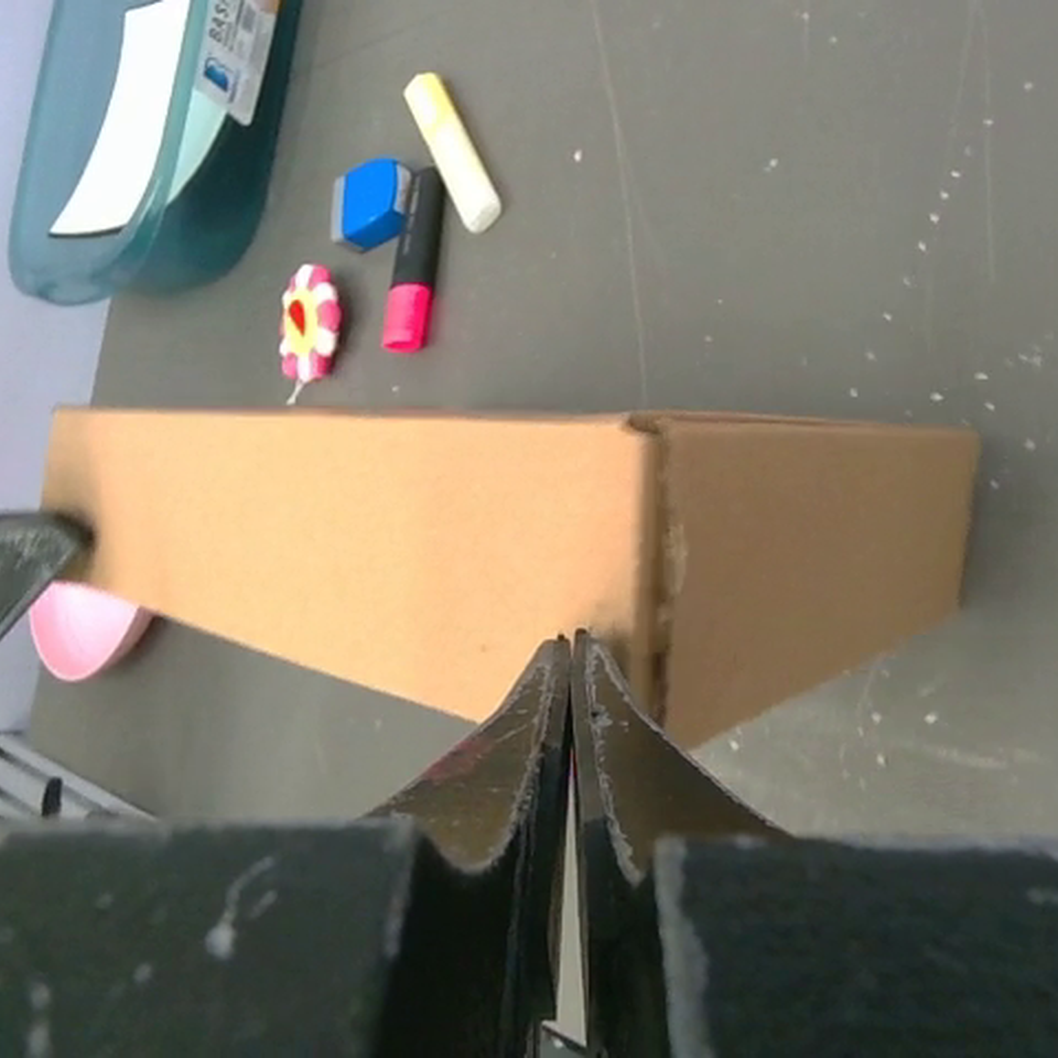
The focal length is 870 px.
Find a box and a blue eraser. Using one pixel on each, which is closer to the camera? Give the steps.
Box: pixel (402, 556), depth ~ 18.1 cm
Blue eraser: pixel (371, 192), depth ~ 49.8 cm
Compare the depths: 18.1 < 49.8
Closer to the camera: box
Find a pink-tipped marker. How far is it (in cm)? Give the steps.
Location: (415, 263)
Edge pixels: (401, 352), (432, 167)
Size in pixels = sqrt((432 - 401)**2 + (352 - 167)**2) = 188 px
True size ~ 10.8 cm
Depth = focal length * true size / size in pixels = 870 * 10.8 / 188 = 50.0 cm
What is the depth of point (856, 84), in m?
0.343
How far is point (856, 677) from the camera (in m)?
0.308
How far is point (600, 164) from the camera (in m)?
0.420
